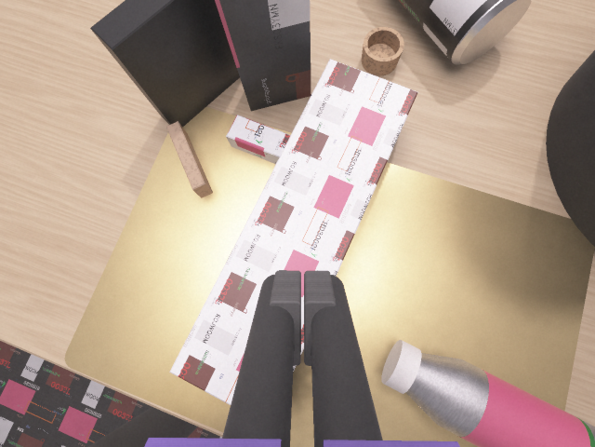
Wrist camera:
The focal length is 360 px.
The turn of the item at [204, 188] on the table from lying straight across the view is 65 degrees.
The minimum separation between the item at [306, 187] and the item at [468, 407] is 5.5 centimeters.
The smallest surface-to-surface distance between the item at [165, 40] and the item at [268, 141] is 3.5 centimeters.
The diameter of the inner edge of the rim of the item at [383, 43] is 2.6 centimeters.
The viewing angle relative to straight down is 13 degrees.
